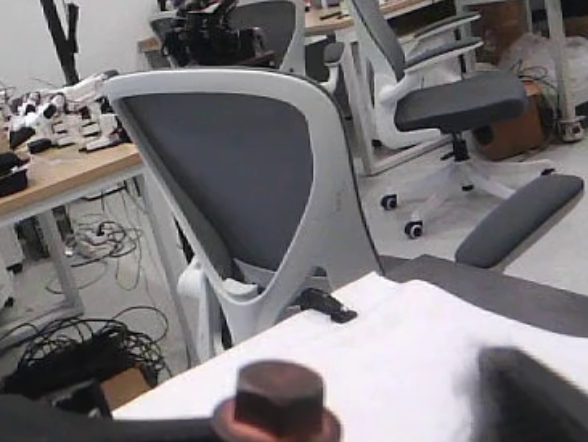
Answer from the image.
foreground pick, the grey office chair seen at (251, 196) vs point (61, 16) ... The grey office chair seen at (251, 196).
